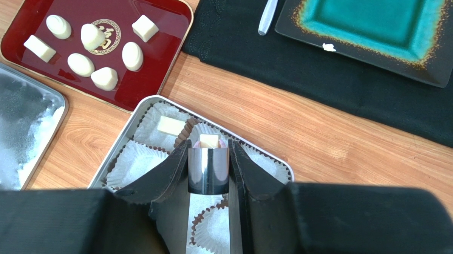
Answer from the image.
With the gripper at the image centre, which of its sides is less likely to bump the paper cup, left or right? Right
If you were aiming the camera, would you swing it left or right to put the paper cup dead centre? Left
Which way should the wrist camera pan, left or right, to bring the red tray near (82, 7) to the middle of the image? Left
